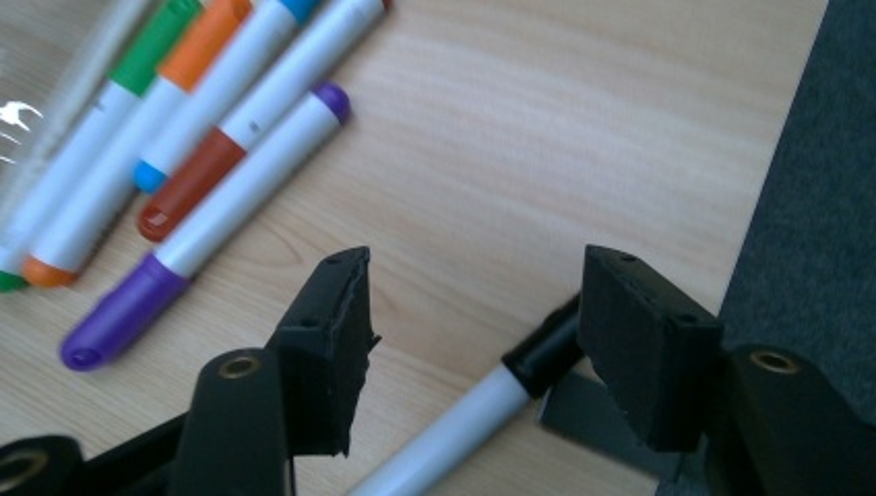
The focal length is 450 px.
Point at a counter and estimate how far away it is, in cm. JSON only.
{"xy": [579, 135], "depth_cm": 17.0}
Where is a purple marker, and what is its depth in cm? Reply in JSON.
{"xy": [209, 230], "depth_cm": 15.9}
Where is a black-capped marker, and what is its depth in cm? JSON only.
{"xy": [486, 406], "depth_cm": 14.4}
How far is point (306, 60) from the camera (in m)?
0.171
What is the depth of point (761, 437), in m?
0.055
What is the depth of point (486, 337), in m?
0.157
